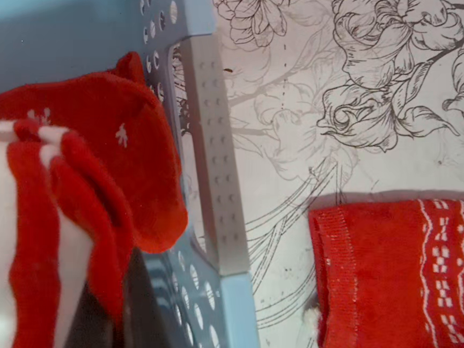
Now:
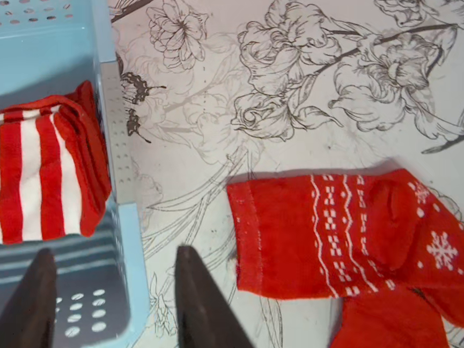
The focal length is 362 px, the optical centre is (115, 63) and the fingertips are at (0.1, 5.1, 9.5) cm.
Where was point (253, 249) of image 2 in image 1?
[346, 301]
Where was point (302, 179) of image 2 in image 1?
[409, 207]
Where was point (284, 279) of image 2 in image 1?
[382, 340]
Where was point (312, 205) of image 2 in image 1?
[422, 242]
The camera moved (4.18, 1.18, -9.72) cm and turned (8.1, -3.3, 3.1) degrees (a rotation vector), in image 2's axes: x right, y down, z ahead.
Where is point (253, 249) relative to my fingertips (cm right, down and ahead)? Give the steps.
Same point in image 1: (346, 301)
Lens distortion: small
With the camera's turn undone = (346, 301) rotated by (-8.1, 3.3, -3.1) degrees = (422, 379)
Parallax in x = 422 − 253 = 169 px
Pixels from centre = 422 − 115 = 307 px
Depth = (focal length × move right − pixels from centre × move ahead) ÷ parallax = (362 × 4.18 − 307 × (-9.72)) ÷ 169 = (1513.16 − (-2984.04)) ÷ 169 = 4497.2 ÷ 169 = 26.6 cm
Right of the camera ≈ 10.2 cm
Down from the camera ≈ 12.7 cm
From the fingertips = (right, down, depth) − fingertips = (10.2, 12.7, 26.6) − (0.1, 5.1, 9.5) = (10.1, 7.6, 17.1) cm
Between the fingers? no
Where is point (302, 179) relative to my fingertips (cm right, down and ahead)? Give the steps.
Same point in image 1: (409, 207)
Lens distortion: small
With the camera's turn undone = (409, 207) rotated by (-8.1, 3.3, -3.1) degrees = (478, 261)
Parallax in x = 478 − 302 = 176 px
Pixels from centre = 478 − 115 = 363 px
Depth = (focal length × move right − pixels from centre × move ahead) ÷ parallax = (362 × 4.18 − 363 × (-9.72)) ÷ 176 = (1513.16 − (-3528.36)) ÷ 176 = 5041.52 ÷ 176 = 28.6 cm
Right of the camera ≈ 14.8 cm
Down from the camera ≈ 8.6 cm
From the fingertips = (right, down, depth) − fingertips = (14.8, 8.6, 28.6) − (0.1, 5.1, 9.5) = (14.7, 3.5, 19.1) cm
Between the fingers? no
